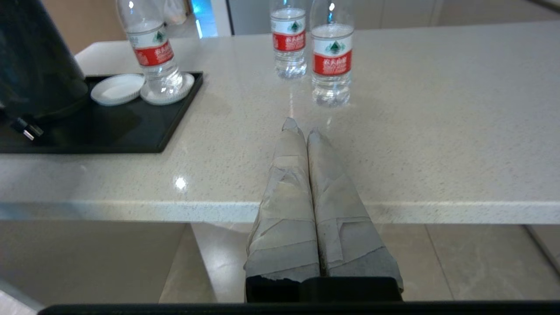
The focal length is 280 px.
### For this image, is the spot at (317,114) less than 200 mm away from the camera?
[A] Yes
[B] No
B

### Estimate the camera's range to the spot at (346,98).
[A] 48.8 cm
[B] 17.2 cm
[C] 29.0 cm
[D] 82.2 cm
A

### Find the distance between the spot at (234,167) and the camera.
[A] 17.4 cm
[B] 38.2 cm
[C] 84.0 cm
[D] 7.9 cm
B

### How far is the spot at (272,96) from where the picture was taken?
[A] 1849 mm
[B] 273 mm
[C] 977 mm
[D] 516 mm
D

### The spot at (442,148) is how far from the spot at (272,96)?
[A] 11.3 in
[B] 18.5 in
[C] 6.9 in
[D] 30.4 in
A

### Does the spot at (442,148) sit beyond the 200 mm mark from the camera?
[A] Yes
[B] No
A

